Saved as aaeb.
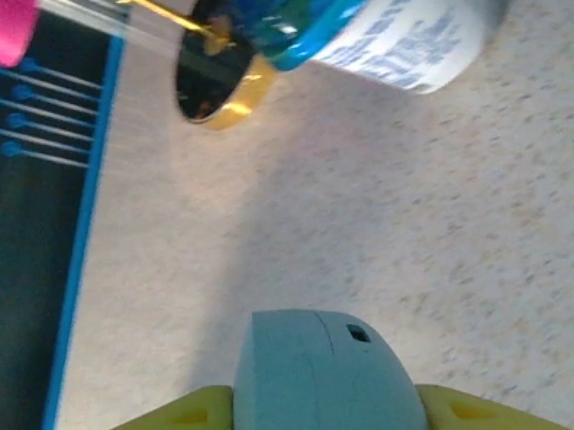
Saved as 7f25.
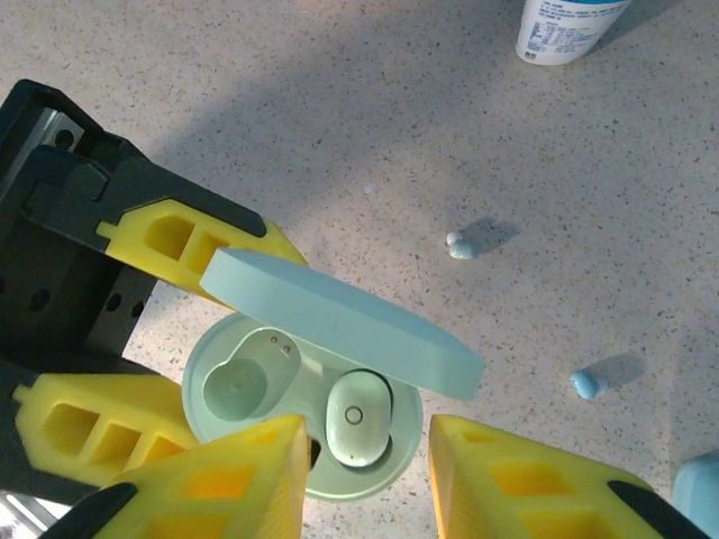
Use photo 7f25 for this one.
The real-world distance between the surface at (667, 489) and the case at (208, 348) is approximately 36.8 cm.
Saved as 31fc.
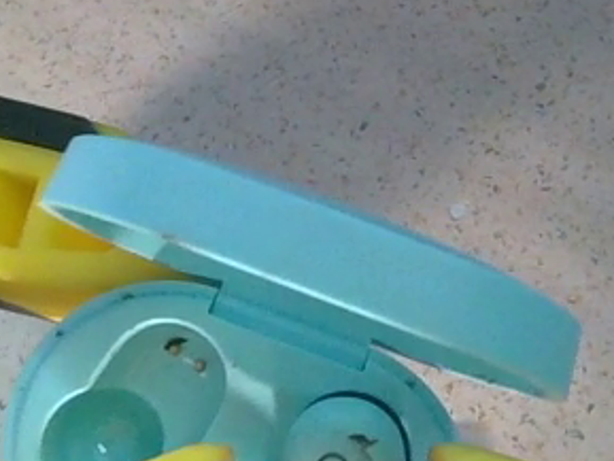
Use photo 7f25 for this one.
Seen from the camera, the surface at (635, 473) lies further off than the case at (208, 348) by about 22.0 cm.
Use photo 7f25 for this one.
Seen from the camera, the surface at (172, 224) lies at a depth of 11.2 cm.
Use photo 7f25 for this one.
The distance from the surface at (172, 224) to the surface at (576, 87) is 39.0 cm.
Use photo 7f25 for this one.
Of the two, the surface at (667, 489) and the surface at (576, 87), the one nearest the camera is the surface at (667, 489).
